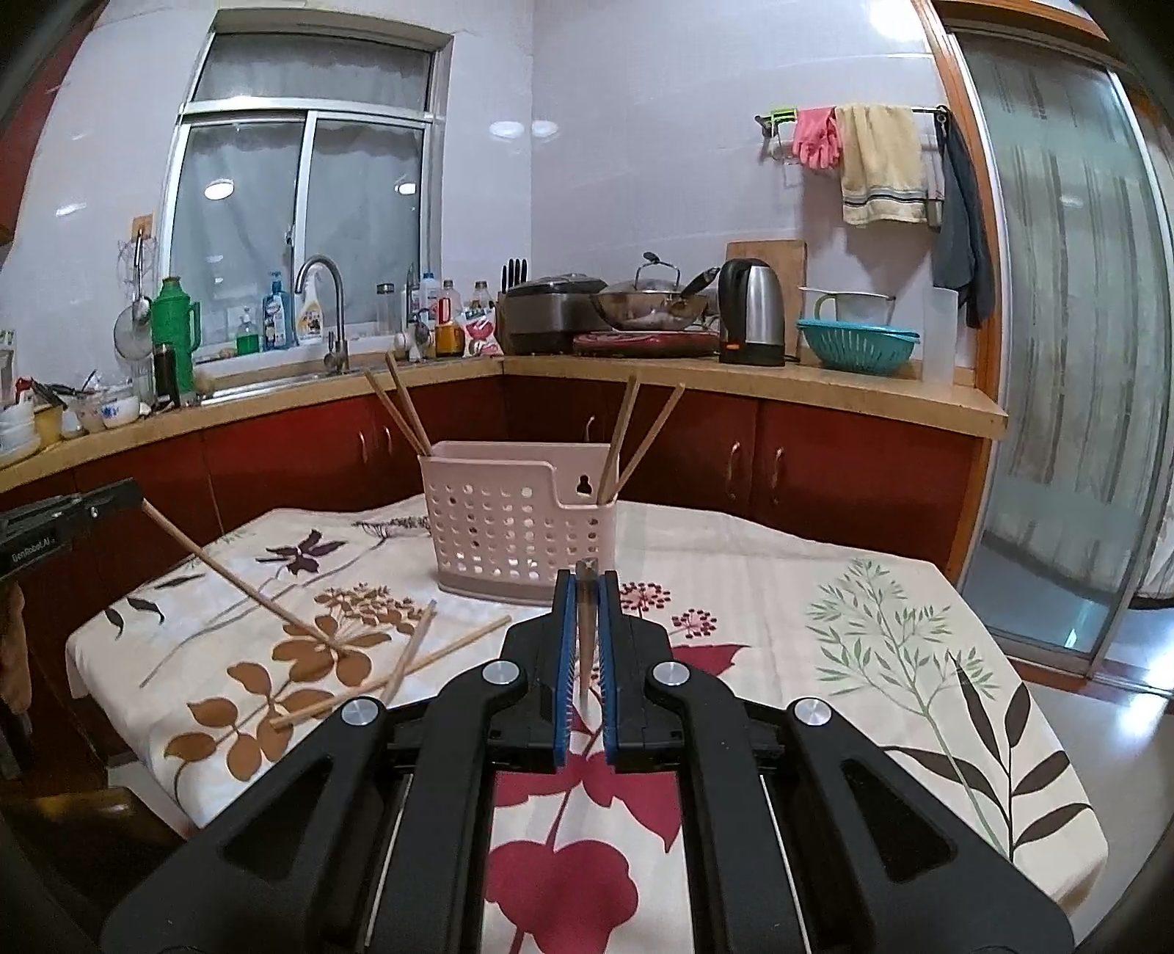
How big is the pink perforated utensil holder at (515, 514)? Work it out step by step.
Real span ~ 15.9 cm
Edge pixels: (516, 601), (518, 442)
Span in the image = sqrt((518 - 516)**2 + (601 - 442)**2) = 159 px
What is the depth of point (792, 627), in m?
0.38
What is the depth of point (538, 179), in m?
1.69
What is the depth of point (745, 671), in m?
0.33
